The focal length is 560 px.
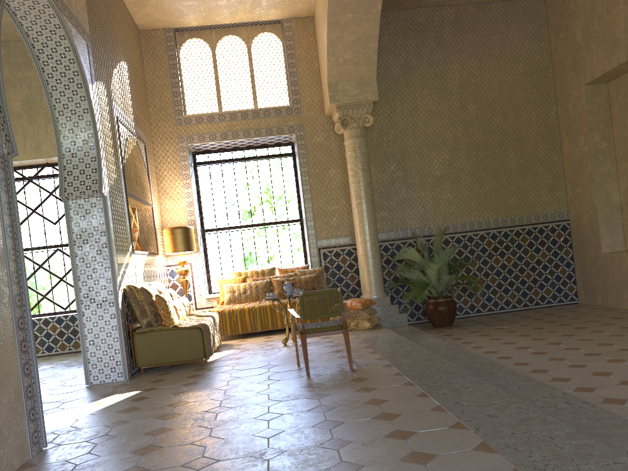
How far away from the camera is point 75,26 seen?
351 inches

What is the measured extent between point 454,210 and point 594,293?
4.14 metres

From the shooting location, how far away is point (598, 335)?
10314 millimetres

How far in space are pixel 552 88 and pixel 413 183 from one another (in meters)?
4.66

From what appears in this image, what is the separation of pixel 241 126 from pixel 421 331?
6.97m

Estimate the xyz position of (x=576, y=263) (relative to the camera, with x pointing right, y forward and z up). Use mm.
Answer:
(7100, 15048, -760)

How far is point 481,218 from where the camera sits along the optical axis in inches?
590

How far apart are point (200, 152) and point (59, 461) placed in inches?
438

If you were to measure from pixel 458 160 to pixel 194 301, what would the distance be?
312 inches

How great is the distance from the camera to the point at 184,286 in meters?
13.4

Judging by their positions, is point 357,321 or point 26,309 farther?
point 357,321

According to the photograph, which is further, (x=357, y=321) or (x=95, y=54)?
(x=357, y=321)

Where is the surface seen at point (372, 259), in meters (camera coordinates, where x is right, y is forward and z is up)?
(1.44, 13.76, -0.59)

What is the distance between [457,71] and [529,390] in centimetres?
1068

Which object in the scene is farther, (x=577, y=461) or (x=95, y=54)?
(x=95, y=54)

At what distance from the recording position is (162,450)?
5.25 m

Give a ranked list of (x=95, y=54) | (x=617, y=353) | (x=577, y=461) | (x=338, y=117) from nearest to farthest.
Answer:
(x=577, y=461), (x=617, y=353), (x=95, y=54), (x=338, y=117)

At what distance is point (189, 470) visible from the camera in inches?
182

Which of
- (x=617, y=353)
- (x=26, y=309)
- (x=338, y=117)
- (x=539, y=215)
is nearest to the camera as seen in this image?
(x=26, y=309)

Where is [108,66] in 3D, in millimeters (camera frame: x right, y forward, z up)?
(-3899, 10733, 3200)

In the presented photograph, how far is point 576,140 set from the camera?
14548mm

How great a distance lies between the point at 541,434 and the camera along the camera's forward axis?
14.9 feet

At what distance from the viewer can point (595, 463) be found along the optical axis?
12.7 feet
